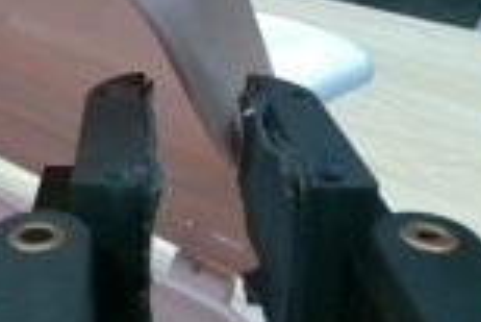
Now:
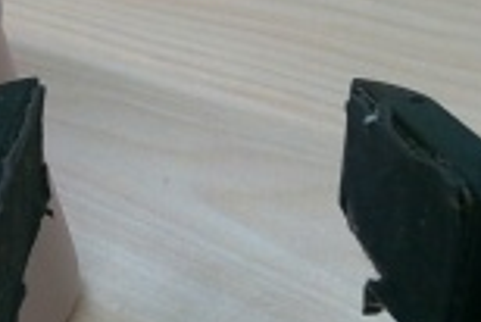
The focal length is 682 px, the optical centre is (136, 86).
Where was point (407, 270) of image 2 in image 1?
on the gripper
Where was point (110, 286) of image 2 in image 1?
out of view
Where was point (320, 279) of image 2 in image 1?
out of view
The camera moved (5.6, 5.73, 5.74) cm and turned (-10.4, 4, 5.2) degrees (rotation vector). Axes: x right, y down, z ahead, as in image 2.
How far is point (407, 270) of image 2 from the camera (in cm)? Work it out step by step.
Same point in image 1: it moves with the camera, so can't triangulate
Depth by eye ≈ 8.3 cm
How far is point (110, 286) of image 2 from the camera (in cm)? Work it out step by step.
Same point in image 1: out of view, so can't triangulate
Depth by eye ≈ 22.8 cm
